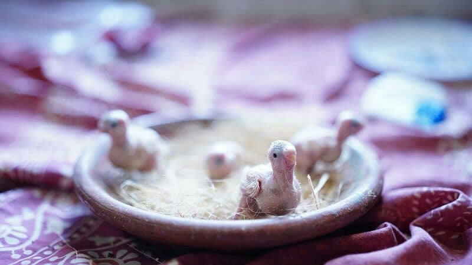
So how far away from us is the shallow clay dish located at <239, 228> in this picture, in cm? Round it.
50
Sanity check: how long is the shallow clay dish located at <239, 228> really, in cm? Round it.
20
